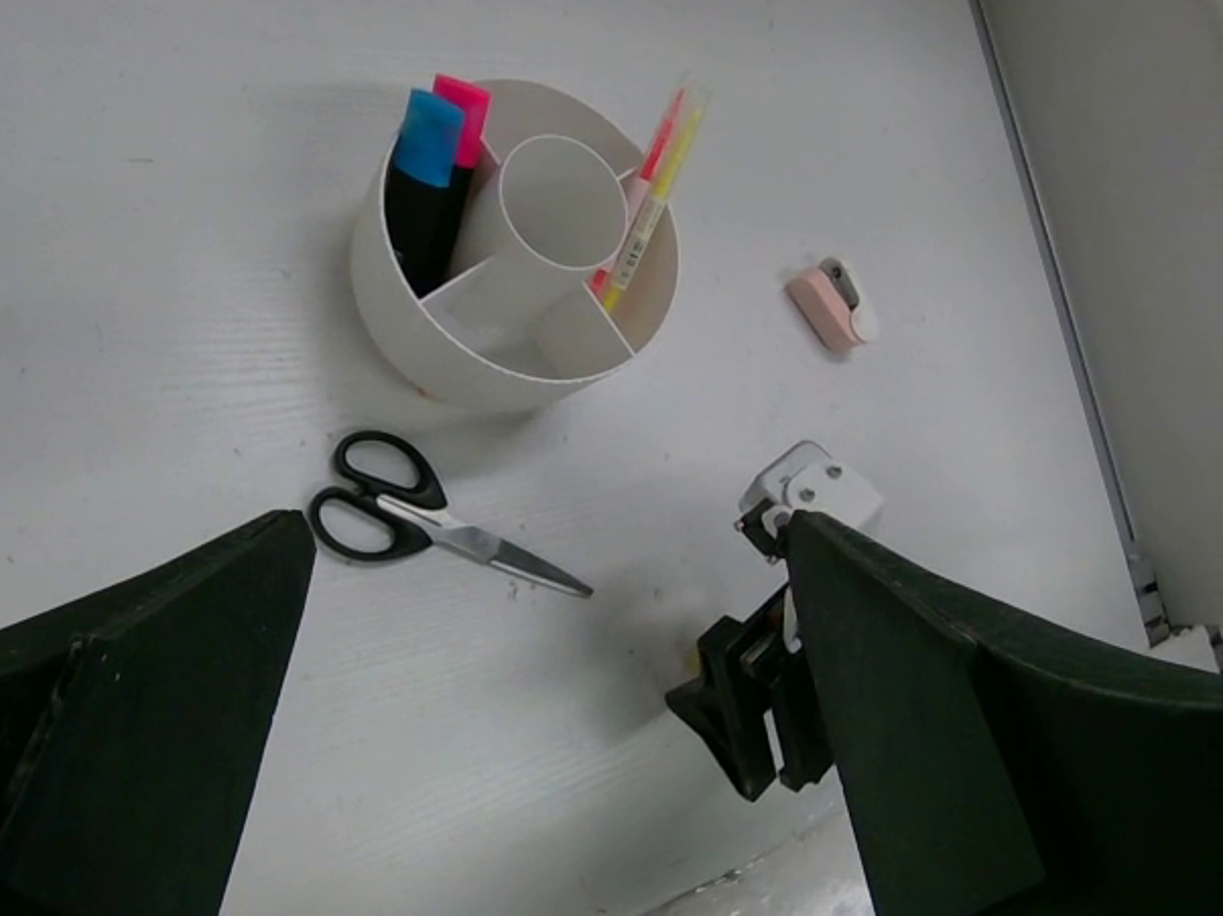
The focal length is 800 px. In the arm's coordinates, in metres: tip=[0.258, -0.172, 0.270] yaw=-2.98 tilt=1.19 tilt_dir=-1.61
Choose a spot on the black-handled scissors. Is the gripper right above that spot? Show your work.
Black-handled scissors: at (413, 514)
Spot straight below the gripper: (323, 598)
Error right in the image ≈ 0.040 m
Error up in the image ≈ 0.041 m
Image right, in the arm's axes = (cos(yaw), sin(yaw)) = (cos(-2.98), sin(-2.98)) = (-0.987, -0.161)
Image up, in the arm's axes = (-sin(yaw), cos(yaw)) = (0.161, -0.987)
Move = error right · image right + error up · image up = 0.040 · (-0.987, -0.161) + 0.041 · (0.161, -0.987) = (-0.033, -0.047) m
Goal = tip + move = (0.258, -0.172) + (-0.033, -0.047) = (0.225, -0.219) m
Distance to move = √((-0.033)² + (-0.047)²) = 0.057 m
Lined up (within 0.02 m)? 0.057 ≥ 0.02, so no
